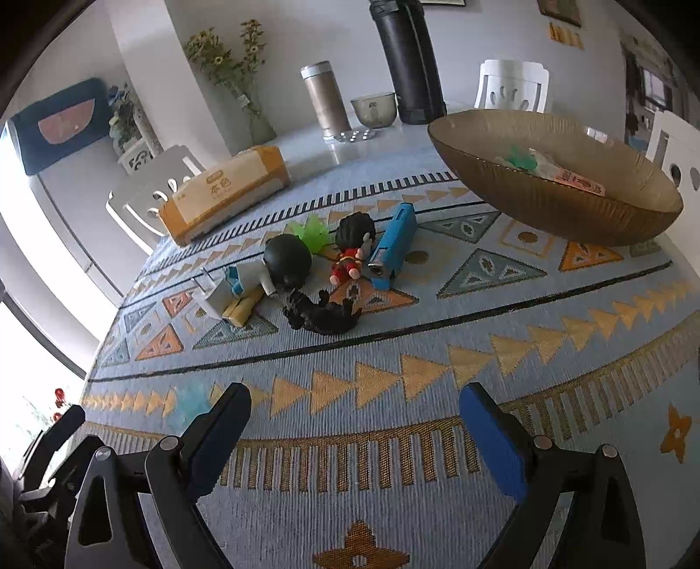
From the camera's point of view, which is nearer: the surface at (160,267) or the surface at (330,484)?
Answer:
The surface at (330,484).
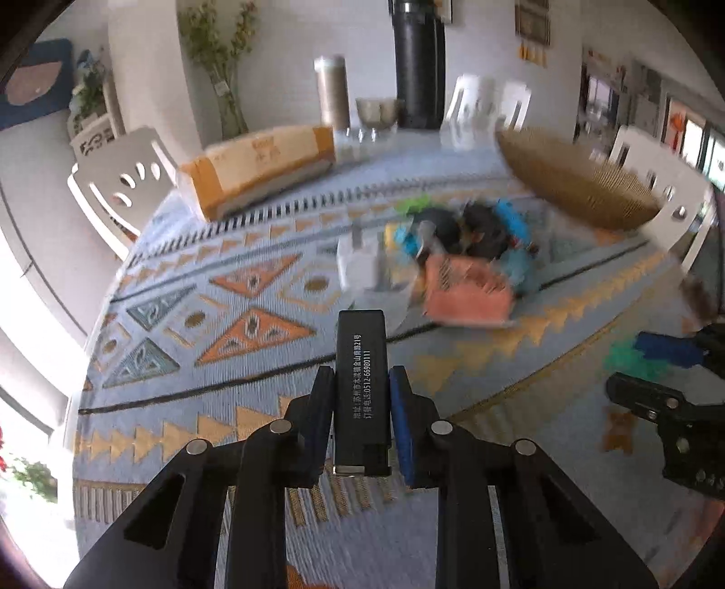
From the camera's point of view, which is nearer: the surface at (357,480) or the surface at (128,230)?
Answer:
The surface at (357,480).
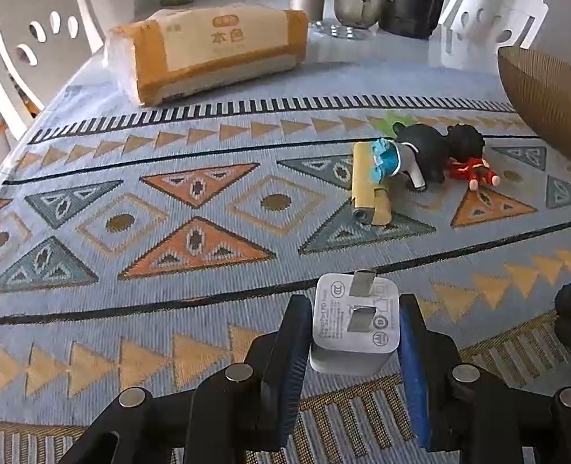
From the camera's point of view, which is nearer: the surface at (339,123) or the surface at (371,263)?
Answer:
The surface at (371,263).
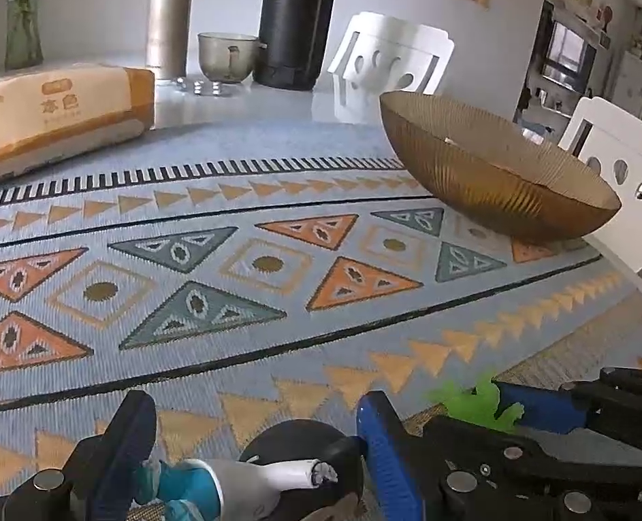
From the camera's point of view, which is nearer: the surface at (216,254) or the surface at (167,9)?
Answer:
The surface at (216,254).
